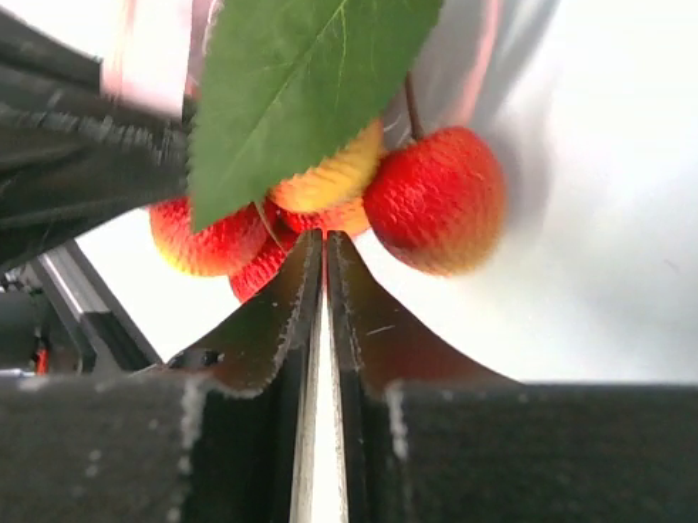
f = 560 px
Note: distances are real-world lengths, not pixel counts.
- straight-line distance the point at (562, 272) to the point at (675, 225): 2.9 cm
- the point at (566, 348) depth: 14.8 cm
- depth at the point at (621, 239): 14.2 cm
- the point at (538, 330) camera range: 15.5 cm
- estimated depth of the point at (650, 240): 13.7 cm
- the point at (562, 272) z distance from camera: 15.2 cm
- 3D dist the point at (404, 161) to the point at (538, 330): 6.0 cm
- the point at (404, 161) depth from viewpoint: 14.8 cm
